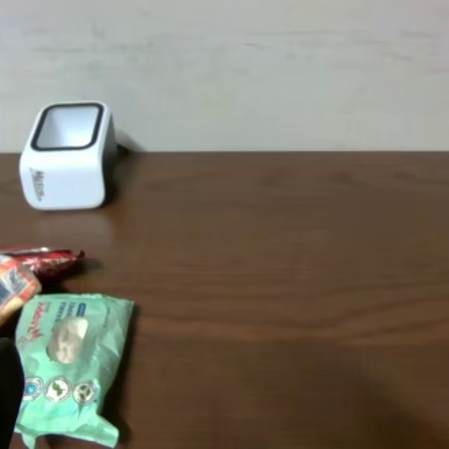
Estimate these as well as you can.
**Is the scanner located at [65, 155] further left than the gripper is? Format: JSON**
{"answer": true}

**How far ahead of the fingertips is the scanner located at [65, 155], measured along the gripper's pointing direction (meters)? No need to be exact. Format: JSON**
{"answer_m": 0.37}

